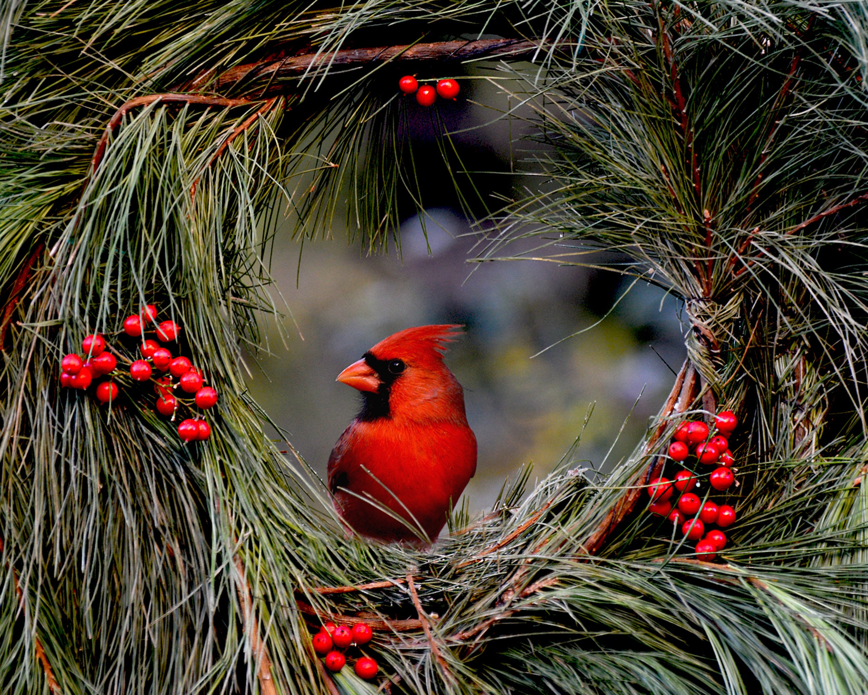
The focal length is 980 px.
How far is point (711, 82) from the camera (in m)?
0.526
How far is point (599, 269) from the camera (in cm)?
64.4
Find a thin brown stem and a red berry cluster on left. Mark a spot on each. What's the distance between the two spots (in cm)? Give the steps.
Thin brown stem: pixel (369, 56), depth ≈ 57.5 cm
Red berry cluster on left: pixel (146, 372), depth ≈ 51.5 cm
Offset across the image ≈ 21.6 cm
Depth offset = 57.5 − 51.5 = 6.0 cm
Total distance = √(offset across the image² + depth offset²) = √(21.6² + 6.0²) = 22.4 cm
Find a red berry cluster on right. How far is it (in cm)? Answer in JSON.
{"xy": [687, 481], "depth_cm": 52.1}
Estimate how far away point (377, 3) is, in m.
0.559
